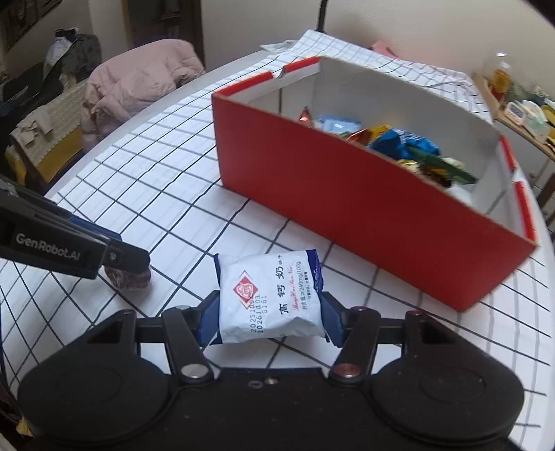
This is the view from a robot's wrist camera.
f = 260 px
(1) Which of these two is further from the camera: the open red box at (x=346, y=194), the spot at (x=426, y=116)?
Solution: spot at (x=426, y=116)
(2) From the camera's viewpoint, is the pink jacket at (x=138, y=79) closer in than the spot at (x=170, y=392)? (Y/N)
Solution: N
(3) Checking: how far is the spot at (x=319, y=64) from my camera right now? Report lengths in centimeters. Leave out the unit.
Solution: 30.5
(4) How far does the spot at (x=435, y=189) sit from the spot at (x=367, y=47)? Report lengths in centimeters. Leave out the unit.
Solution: 106.1
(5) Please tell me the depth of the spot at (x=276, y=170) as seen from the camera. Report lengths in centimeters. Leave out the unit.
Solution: 21.1
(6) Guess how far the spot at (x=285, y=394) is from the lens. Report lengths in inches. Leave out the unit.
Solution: 2.0
